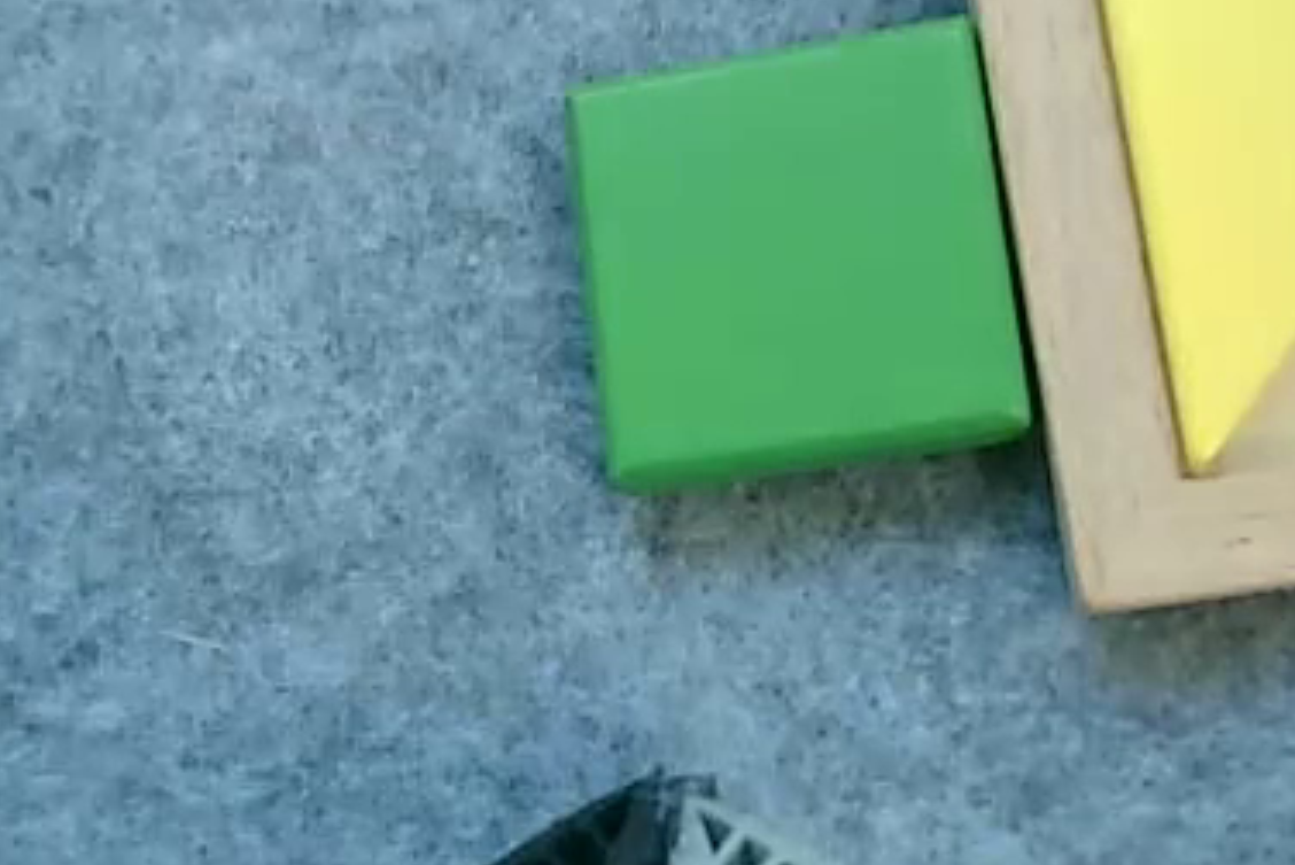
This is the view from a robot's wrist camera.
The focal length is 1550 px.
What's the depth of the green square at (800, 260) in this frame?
roughly 12.3cm
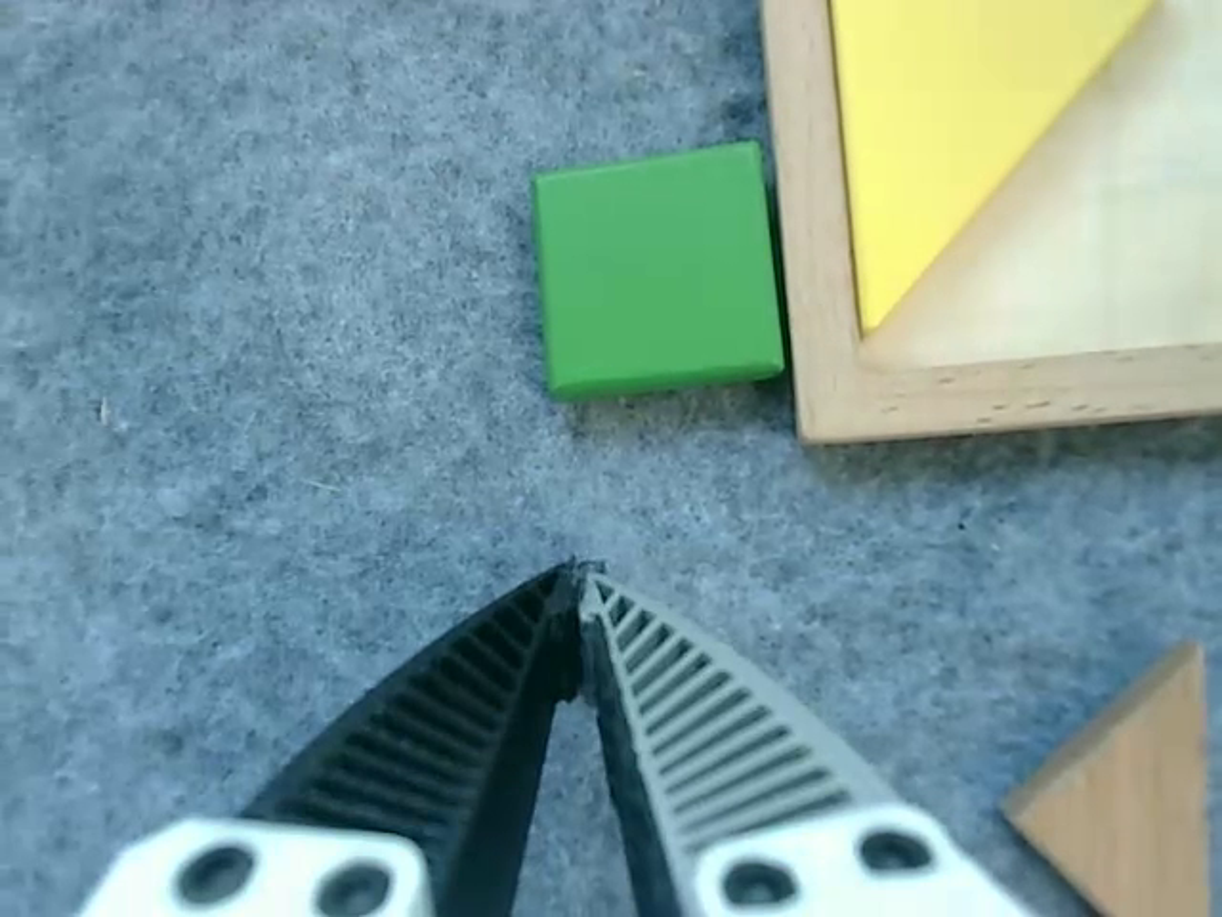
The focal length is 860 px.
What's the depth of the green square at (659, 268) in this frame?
roughly 12.3cm
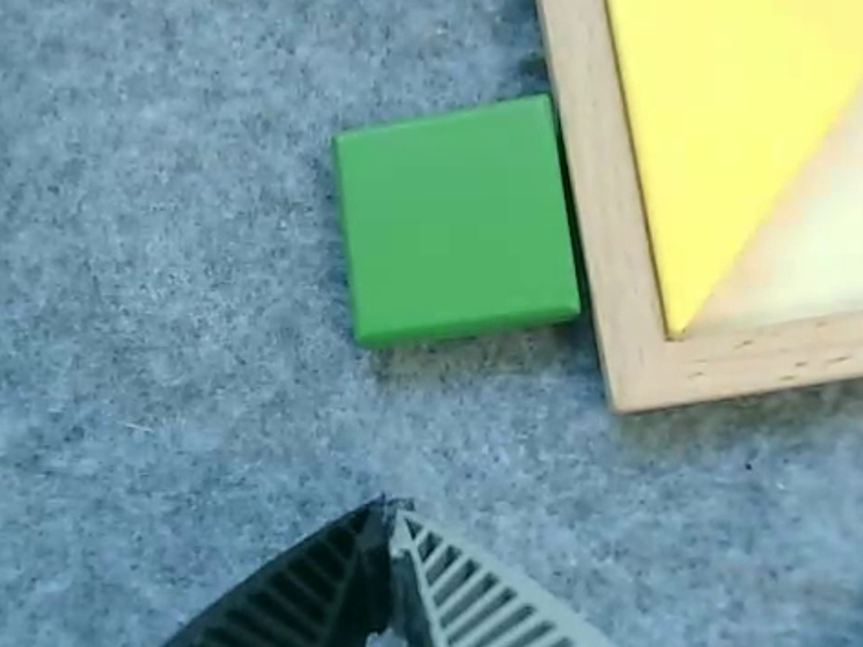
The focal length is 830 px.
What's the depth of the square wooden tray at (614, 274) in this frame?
roughly 12.1cm
